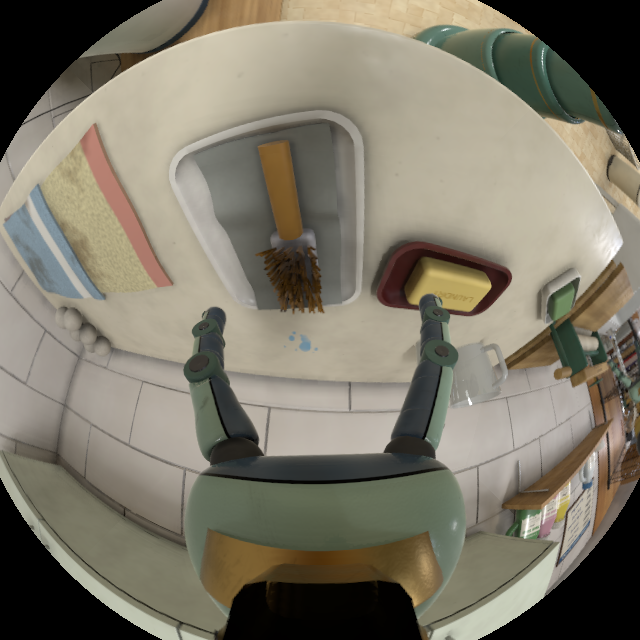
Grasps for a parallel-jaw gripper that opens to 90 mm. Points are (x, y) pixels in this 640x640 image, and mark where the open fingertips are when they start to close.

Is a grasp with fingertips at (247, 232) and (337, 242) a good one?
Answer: Yes

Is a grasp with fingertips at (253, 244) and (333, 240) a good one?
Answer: Yes

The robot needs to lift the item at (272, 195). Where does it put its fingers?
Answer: [[255, 242], [330, 234]]

